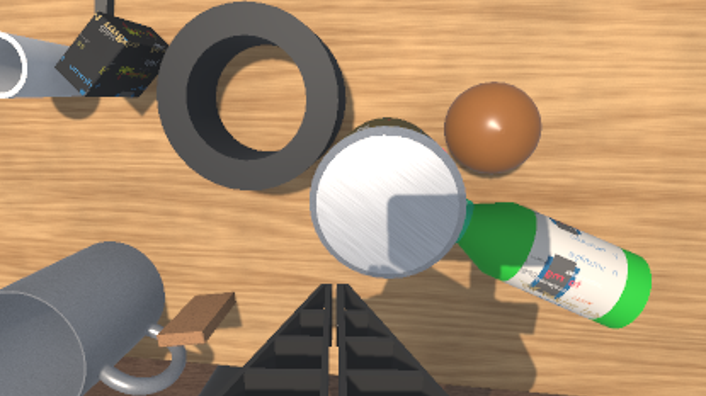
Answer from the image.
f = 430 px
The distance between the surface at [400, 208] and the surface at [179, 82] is 0.161 m.
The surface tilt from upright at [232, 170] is 90 deg.
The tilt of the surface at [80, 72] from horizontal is 0 deg.
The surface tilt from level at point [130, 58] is 90 deg.
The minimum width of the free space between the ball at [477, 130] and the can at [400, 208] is 0.006 m.
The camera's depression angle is 76 deg.
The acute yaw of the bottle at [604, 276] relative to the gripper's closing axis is 22 deg.
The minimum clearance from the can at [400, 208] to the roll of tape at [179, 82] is 0.006 m.
